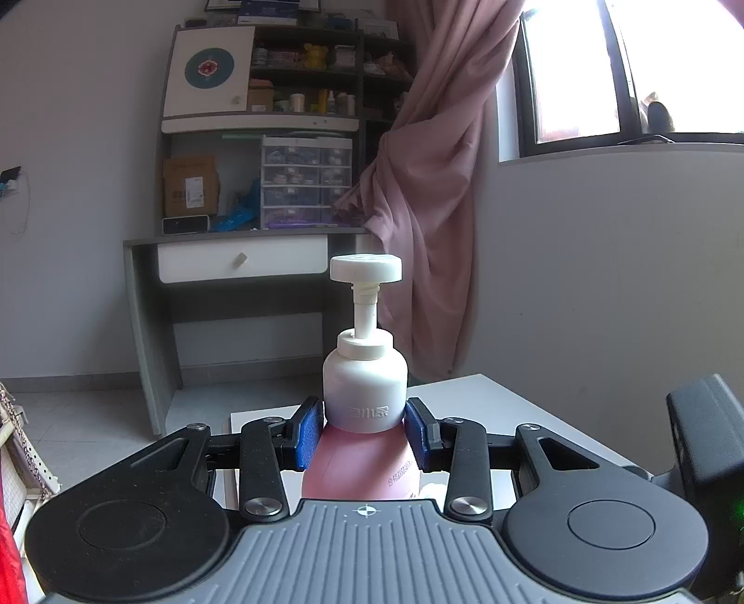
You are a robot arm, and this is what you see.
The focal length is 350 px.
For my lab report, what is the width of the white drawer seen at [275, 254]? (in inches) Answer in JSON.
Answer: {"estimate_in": 5.4}
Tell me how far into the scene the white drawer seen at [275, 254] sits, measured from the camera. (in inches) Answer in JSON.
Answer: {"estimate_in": 47.6}
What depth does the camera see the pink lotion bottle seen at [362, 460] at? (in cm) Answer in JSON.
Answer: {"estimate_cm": 12.6}
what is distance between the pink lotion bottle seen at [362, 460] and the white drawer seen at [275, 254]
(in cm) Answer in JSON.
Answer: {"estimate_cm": 115.5}
